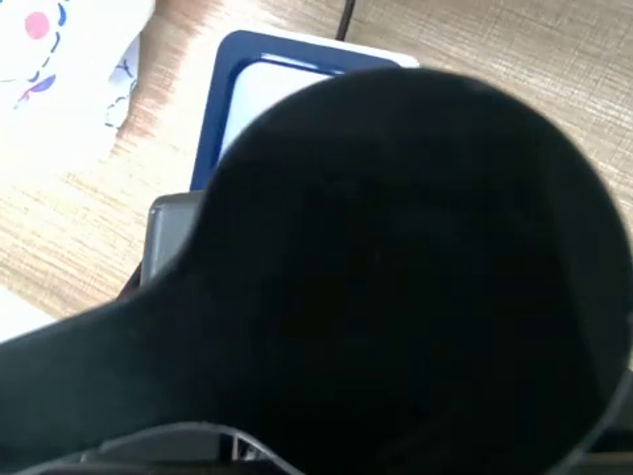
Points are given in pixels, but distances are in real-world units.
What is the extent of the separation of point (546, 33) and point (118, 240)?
10.65 inches

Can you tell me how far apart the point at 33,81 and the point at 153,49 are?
0.254 feet

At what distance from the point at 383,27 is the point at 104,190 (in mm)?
193

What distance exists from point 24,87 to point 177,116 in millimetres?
81

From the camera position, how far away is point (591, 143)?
234 millimetres

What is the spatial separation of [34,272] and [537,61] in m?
0.324

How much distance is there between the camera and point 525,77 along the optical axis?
0.238 meters

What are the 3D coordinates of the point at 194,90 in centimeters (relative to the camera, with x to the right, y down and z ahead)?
(-7.4, -8.9, 25.5)

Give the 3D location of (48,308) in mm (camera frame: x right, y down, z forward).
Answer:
(-173, 46, 263)

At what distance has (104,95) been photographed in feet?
0.736

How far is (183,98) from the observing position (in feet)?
0.837

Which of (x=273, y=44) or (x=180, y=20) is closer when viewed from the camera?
(x=273, y=44)

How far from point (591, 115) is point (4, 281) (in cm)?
36.2

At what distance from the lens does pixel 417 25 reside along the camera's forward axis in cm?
24.4

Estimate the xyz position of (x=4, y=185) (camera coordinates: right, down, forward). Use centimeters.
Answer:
(-20.6, -3.5, 26.7)

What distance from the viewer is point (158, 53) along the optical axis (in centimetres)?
25.5

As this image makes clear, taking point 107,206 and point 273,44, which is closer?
point 273,44

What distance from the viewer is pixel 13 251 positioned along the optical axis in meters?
0.266

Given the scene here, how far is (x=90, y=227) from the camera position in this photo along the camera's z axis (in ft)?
0.856

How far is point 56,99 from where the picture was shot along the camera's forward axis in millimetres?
208
